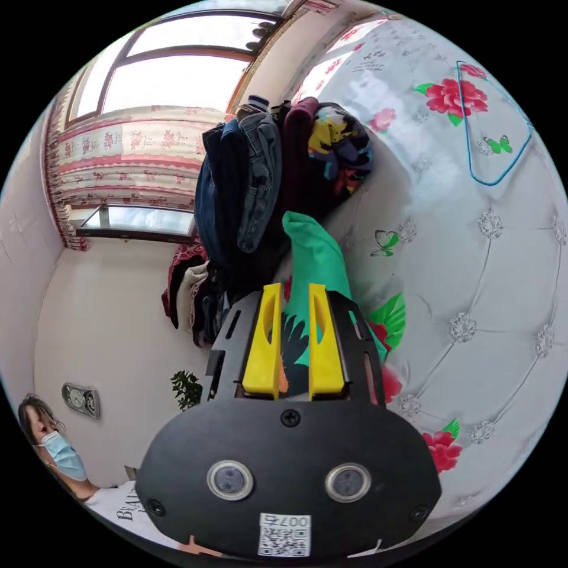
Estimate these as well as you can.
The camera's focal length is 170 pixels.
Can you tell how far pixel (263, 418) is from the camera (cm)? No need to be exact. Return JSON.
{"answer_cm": 4}
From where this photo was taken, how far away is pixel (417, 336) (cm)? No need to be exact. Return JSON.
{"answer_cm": 18}
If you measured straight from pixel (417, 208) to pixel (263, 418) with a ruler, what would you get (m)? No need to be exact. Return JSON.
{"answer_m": 0.31}
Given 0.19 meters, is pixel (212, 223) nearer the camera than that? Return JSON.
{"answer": false}
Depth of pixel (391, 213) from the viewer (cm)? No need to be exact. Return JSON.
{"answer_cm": 23}
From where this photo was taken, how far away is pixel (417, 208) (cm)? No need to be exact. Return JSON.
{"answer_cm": 19}
